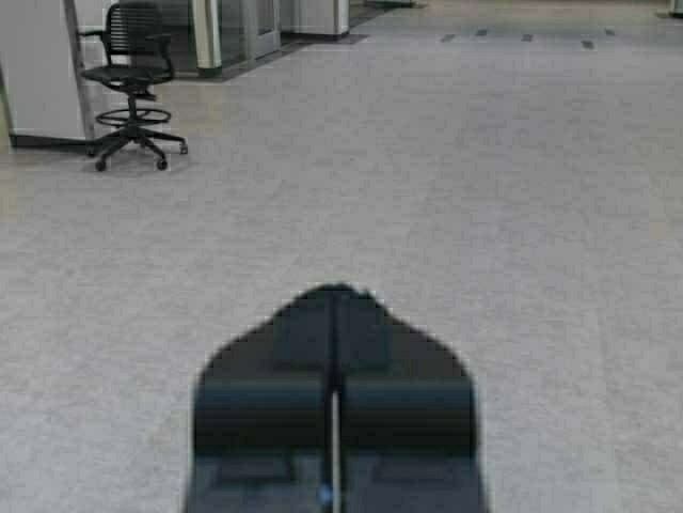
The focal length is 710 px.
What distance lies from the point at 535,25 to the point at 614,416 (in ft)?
30.79

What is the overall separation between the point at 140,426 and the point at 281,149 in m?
2.68

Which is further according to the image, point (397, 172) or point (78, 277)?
point (397, 172)

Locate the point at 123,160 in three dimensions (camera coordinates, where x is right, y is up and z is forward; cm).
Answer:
(-126.8, 65.2, 405.9)

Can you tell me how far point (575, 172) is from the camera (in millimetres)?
3877

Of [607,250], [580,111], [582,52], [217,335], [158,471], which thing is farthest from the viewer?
[582,52]

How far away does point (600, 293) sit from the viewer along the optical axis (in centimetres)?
256.3

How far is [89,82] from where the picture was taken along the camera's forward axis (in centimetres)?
408.9

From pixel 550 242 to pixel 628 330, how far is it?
0.75m

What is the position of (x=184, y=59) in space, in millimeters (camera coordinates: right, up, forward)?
(-1591, 2136, 7025)

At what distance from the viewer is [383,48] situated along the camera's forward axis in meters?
7.92

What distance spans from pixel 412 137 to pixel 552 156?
0.89 meters

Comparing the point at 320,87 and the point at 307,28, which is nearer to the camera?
the point at 320,87

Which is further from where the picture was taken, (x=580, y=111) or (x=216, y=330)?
(x=580, y=111)

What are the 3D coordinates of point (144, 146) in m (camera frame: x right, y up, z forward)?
(-1.158, 0.739, 4.102)

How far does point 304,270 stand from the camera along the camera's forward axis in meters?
2.72

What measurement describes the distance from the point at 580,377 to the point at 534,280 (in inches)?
25.68

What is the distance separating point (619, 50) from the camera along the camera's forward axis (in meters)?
8.02

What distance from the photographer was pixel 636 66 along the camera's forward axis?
706.1cm

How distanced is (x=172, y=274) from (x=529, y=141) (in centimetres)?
265.3

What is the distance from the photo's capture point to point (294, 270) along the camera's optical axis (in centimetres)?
272.3

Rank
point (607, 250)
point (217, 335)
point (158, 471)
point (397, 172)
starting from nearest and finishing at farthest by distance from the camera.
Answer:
point (158, 471) < point (217, 335) < point (607, 250) < point (397, 172)

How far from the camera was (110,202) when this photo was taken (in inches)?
135.23
